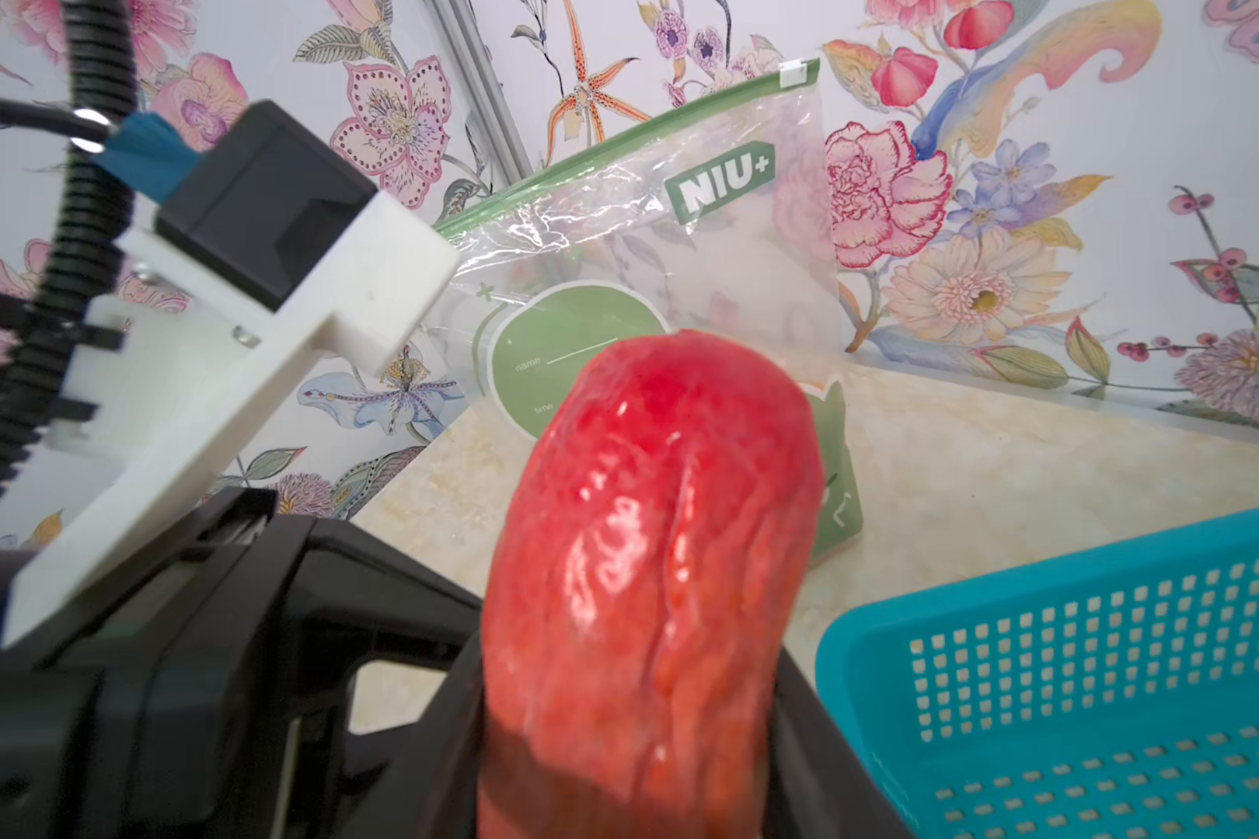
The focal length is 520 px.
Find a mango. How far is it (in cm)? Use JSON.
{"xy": [650, 554], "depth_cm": 6.6}
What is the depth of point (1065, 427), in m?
0.421
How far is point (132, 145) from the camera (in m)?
0.096
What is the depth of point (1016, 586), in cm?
24.7
